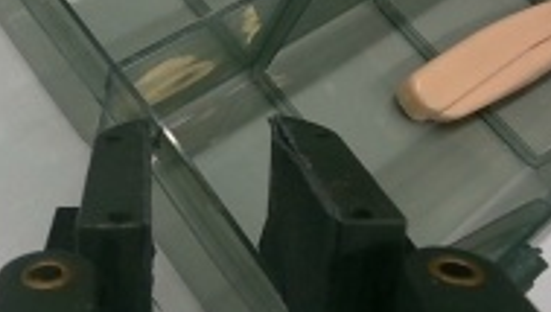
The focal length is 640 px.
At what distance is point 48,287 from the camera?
0.063m

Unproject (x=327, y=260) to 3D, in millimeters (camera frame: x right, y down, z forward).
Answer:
(6, 12, 76)

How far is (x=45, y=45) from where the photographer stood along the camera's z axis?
0.397ft

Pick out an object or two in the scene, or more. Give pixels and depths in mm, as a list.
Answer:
- box (185, 202): 91 mm

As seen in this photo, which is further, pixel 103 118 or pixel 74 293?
pixel 103 118

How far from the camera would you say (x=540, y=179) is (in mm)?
177

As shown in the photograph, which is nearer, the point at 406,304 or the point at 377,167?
the point at 406,304

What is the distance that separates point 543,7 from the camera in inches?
7.67

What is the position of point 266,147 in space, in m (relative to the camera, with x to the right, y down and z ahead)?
(-0.003, -0.002, 0.158)

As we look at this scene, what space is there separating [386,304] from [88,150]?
0.089 metres

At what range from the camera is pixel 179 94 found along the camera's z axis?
0.137 meters

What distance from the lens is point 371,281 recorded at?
0.076 meters

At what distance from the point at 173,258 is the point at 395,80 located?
85 mm

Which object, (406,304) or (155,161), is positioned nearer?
(406,304)

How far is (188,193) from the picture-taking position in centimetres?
9.0

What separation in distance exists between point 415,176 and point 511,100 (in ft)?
0.140

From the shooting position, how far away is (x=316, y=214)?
0.080 m
